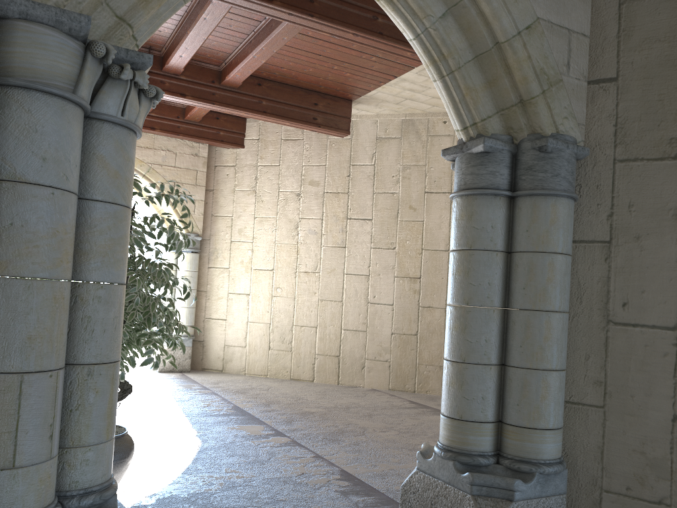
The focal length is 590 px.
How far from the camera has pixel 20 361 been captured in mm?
1427

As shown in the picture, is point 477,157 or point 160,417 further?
point 160,417

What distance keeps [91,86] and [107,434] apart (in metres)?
0.99

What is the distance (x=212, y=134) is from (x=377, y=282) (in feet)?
9.30

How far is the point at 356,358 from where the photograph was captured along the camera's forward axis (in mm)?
7120

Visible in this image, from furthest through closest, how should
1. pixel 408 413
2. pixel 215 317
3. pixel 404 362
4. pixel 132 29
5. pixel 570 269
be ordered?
pixel 215 317 → pixel 404 362 → pixel 408 413 → pixel 570 269 → pixel 132 29

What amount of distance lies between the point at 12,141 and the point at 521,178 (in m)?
1.82

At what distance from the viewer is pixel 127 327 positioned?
9.12ft

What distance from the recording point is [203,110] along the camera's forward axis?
6.87m

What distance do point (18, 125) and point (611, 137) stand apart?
7.16 ft

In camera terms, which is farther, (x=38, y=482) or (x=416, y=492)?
(x=416, y=492)

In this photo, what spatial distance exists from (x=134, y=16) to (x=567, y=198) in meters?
1.70

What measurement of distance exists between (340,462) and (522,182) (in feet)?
7.33

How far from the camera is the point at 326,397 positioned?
623cm

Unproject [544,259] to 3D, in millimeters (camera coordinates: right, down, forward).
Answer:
(816, -86, 2320)

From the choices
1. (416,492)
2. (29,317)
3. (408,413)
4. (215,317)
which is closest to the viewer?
(29,317)

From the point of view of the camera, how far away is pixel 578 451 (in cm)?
244

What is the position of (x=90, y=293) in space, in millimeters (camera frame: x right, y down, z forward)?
(-699, 34, 1654)

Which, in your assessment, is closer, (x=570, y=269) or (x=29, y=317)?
(x=29, y=317)

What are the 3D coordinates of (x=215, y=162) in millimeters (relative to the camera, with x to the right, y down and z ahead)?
(-1627, -1577, 7770)

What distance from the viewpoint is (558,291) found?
2324 millimetres

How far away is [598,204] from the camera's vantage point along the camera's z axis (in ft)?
8.06

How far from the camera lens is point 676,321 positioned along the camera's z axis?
7.47 feet
